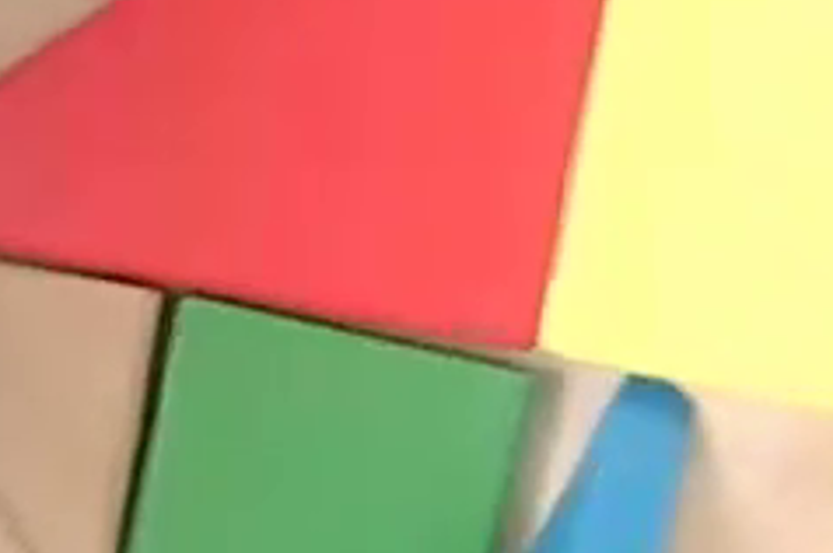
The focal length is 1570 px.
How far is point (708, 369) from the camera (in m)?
0.158
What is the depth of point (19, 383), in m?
0.153
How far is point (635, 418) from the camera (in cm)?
16.0
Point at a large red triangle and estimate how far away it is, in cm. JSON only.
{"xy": [323, 117], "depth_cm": 15.0}
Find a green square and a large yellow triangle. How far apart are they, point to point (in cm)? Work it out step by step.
Green square: pixel (330, 467), depth ≈ 15.4 cm
Large yellow triangle: pixel (796, 222), depth ≈ 15.6 cm
Offset across the image ≈ 5.2 cm
Depth offset = 15.6 - 15.4 = 0.2 cm
Total distance = √(offset across the image² + depth offset²) = √(5.2² + 0.2²) = 5.2 cm
